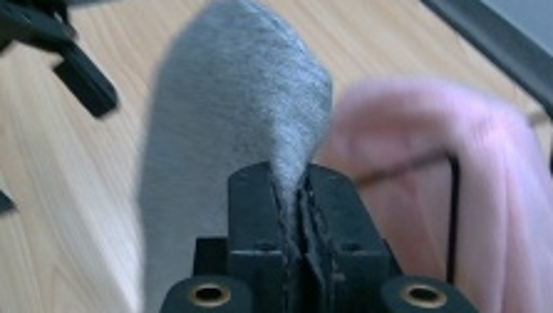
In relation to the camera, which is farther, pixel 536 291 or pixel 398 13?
pixel 398 13

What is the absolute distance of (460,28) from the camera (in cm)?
166.2

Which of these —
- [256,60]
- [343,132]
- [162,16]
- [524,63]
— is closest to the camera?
[256,60]

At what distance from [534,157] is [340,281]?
7.24 inches

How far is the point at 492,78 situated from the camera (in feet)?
1.854

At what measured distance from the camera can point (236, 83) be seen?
12.5 cm

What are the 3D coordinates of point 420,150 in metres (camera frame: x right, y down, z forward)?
(0.064, -0.003, 0.247)

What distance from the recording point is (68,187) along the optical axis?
1.312ft

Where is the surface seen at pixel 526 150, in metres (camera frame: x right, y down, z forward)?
(0.103, -0.002, 0.230)

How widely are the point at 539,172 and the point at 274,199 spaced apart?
0.175m

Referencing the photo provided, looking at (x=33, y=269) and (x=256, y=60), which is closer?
(x=256, y=60)

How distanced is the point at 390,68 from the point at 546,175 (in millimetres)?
327

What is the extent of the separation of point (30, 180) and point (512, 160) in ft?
1.095

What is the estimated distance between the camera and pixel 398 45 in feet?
1.890

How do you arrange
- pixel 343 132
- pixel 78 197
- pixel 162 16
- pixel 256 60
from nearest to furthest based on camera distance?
pixel 256 60, pixel 343 132, pixel 78 197, pixel 162 16

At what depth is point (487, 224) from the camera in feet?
0.727

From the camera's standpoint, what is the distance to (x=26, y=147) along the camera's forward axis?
1.371 ft

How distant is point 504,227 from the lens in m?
0.219

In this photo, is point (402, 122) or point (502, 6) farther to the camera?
point (502, 6)

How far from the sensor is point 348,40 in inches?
22.36

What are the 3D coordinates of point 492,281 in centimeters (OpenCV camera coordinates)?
(8.8, 5.2, 22.5)

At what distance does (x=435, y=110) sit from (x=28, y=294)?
27.7 cm

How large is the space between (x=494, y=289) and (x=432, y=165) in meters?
0.058
